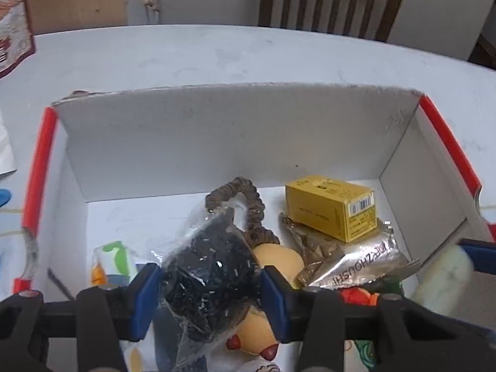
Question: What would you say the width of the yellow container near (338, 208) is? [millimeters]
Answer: 40 millimeters

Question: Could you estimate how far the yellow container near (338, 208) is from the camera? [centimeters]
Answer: 23.0 centimeters

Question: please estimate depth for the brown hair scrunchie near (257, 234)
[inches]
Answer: 9.7 inches

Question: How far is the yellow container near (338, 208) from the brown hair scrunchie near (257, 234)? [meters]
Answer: 0.058 meters

